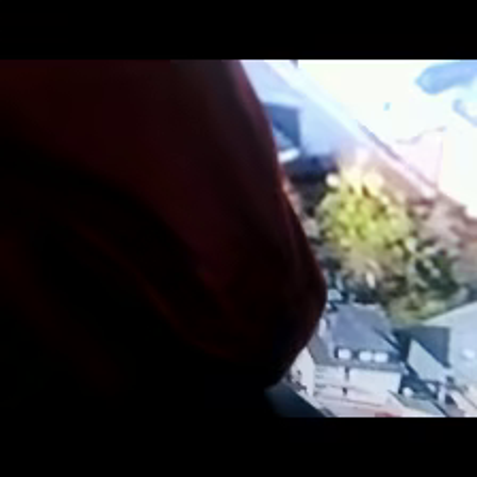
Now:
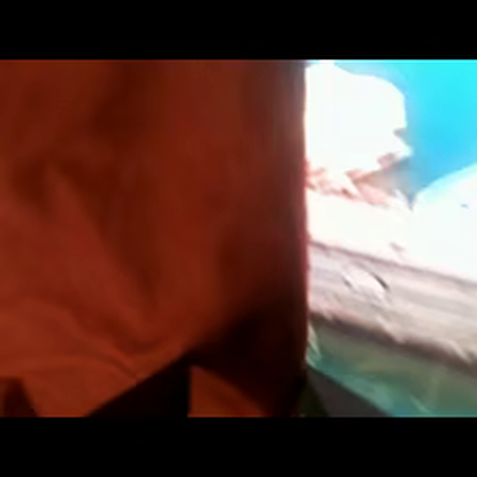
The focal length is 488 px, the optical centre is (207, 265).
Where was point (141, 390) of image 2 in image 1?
on the gripper
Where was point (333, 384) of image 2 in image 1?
on the gripper
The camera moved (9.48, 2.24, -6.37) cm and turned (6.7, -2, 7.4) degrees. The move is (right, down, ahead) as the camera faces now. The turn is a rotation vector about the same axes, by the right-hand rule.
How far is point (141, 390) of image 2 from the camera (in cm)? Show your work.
Same point in image 1: it moves with the camera, so can't triangulate
Depth ≈ 12.7 cm
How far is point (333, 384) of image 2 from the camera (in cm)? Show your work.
Same point in image 1: it moves with the camera, so can't triangulate
Depth ≈ 13.9 cm
